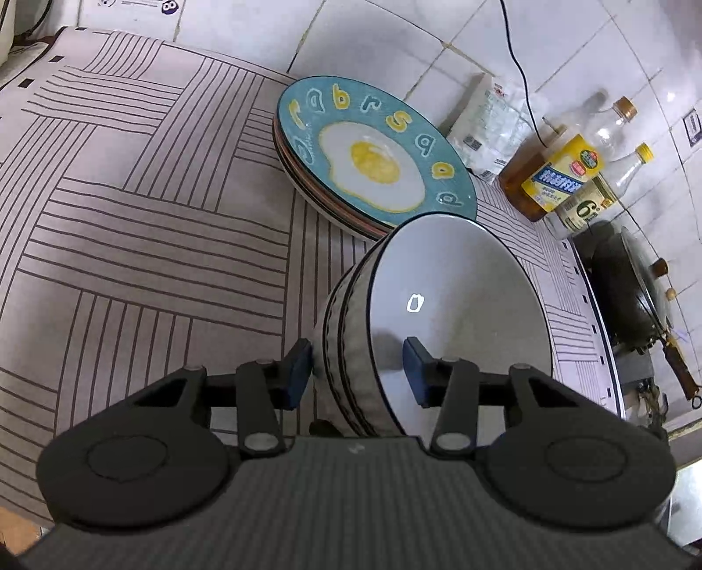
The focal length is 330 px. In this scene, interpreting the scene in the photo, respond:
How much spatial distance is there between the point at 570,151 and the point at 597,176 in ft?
0.35

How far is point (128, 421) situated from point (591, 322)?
574mm

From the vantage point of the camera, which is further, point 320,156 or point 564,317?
point 564,317

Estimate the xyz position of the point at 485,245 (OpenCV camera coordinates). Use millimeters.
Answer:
(70, -16, 167)

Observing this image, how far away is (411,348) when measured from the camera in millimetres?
125

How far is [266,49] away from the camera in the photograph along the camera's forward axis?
0.31 meters

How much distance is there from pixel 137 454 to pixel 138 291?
12.9 cm

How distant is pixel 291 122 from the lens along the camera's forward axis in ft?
0.76

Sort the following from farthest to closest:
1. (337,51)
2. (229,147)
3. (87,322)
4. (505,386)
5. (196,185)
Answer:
(337,51), (229,147), (196,185), (87,322), (505,386)

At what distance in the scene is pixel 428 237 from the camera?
16.2 centimetres

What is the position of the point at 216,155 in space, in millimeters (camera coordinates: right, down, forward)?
(-107, -92, 226)

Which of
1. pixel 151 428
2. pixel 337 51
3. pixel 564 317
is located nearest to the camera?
pixel 151 428

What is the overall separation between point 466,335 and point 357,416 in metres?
0.09

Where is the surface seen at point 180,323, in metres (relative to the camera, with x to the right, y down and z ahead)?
(-0.093, 0.026, 0.156)

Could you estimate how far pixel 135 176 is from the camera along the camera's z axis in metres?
0.18

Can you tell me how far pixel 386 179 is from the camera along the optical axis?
0.27 m

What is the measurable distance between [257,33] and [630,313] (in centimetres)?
74.3

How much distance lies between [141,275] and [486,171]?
0.41 metres

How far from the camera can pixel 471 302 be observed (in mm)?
175

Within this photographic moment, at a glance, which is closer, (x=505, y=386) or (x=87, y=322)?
(x=505, y=386)

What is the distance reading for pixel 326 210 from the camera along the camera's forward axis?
21.7 cm

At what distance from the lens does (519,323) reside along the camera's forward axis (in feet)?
0.52

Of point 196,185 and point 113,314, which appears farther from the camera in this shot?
point 196,185
